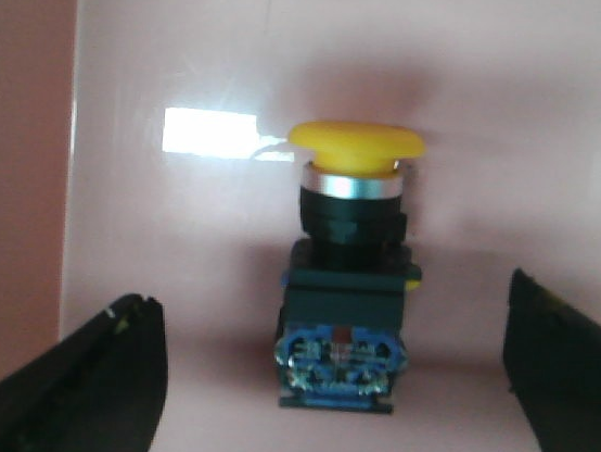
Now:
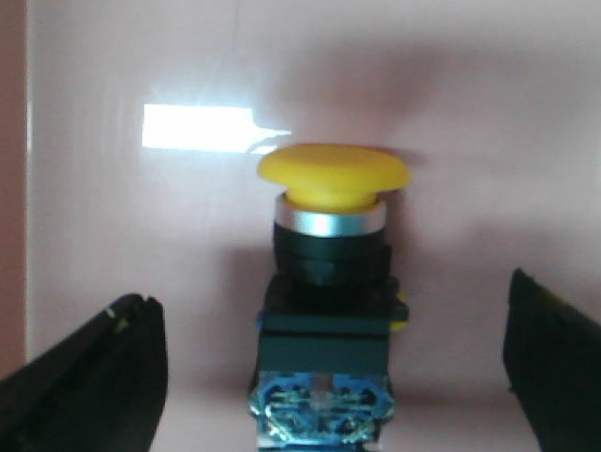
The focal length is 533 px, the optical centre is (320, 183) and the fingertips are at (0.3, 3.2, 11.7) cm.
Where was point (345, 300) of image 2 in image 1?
[364, 260]
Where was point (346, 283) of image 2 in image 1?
[366, 242]
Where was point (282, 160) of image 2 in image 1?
[309, 127]
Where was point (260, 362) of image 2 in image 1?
[286, 313]
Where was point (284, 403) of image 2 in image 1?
[306, 354]
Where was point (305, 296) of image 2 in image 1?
[327, 257]
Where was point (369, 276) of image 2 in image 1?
[386, 239]
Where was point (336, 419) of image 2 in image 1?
[354, 371]
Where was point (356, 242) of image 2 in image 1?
[376, 205]
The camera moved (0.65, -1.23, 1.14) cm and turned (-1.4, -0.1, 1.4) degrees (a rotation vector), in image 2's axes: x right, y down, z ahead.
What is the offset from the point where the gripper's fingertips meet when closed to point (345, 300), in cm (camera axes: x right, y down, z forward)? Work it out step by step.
Match in image 1: (364, 260)
Lens distortion: small
Corrected for the turn = (364, 260) rotated by (1.4, 0.1, -1.4) degrees = (366, 246)
Disparity in y = 246 - 300 = -54 px
Pixels from centre = 246 - 183 = 63 px
Depth = (focal length * move down - pixels from centre * move ahead) / disparity = (533 * (-1.23) - 63 * 1.14) / (-54) = (-655.59 - 71.82) / (-54) = -727.41 / (-54) = 13.5 cm
Right of the camera = (x - centre x) * depth / focal length = (345 - 320) * 13.5 / 533 = 0.6 cm
Down from the camera = (y - centre y) * depth / focal length = (300 - 183) * 13.5 / 533 = 3.0 cm
Offset = (right, down, depth) - fingertips = (0.6, 3.0, 13.5) - (0.3, 3.2, 11.7) = (0.3, -0.2, 1.8) cm
Between the fingers? no
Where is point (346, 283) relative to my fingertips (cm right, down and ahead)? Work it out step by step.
Match in image 1: (366, 242)
Lens distortion: small
Corrected for the turn = (366, 242) rotated by (1.4, 0.1, -1.4) degrees = (368, 228)
Disparity in y = 228 - 283 = -55 px
Pixels from centre = 228 - 183 = 45 px
Depth = (focal length * move down - pixels from centre * move ahead) / disparity = (533 * (-1.23) - 45 * 1.14) / (-55) = (-655.59 - 51.3) / (-55) = -706.89 / (-55) = 12.9 cm
Right of the camera = (x - centre x) * depth / focal length = (346 - 320) * 12.9 / 533 = 0.6 cm
Down from the camera = (y - centre y) * depth / focal length = (283 - 183) * 12.9 / 533 = 2.4 cm
Offset = (right, down, depth) - fingertips = (0.6, 2.4, 12.9) - (0.3, 3.2, 11.7) = (0.3, -0.8, 1.2) cm
Between the fingers? maybe
